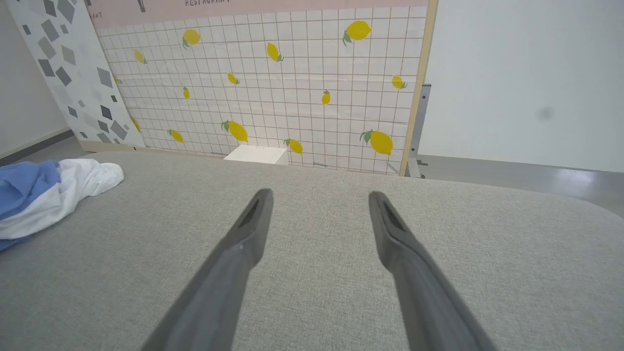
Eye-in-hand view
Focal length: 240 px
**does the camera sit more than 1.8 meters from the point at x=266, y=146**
No

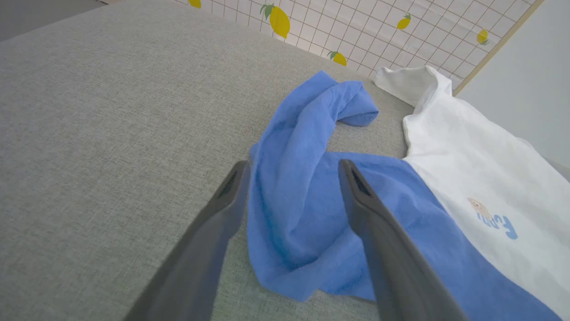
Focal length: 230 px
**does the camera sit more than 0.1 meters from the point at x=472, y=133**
Yes

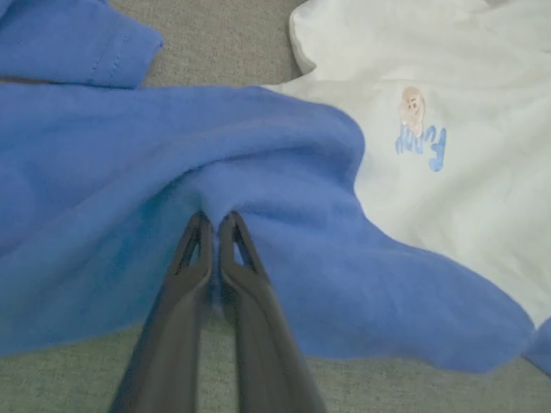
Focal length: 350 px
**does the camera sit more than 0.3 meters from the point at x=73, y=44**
No

